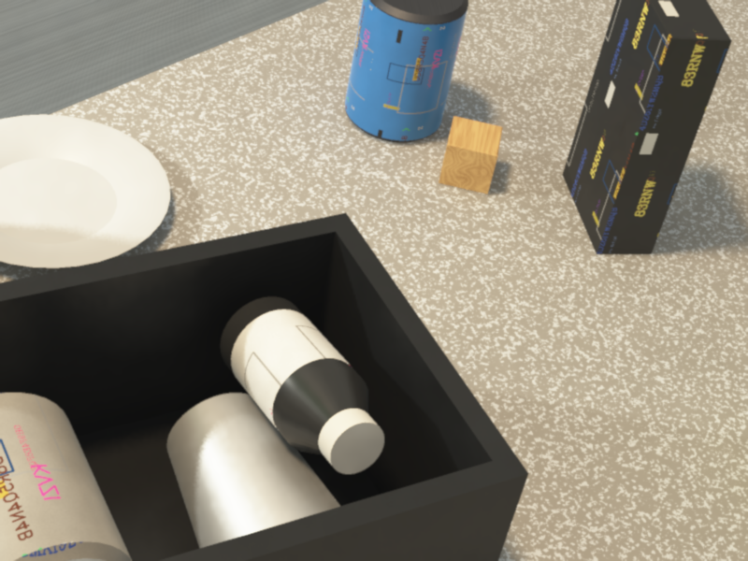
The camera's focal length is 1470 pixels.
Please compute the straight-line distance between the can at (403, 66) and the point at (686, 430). Roughly 32.3 cm
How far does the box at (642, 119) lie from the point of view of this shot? Roughly 94.4 cm
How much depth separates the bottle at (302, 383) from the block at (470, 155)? Roughly 30.1 cm
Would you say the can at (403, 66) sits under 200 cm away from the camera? Yes
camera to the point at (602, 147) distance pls Roughly 100.8 cm
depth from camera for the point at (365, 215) Roughly 101.4 cm
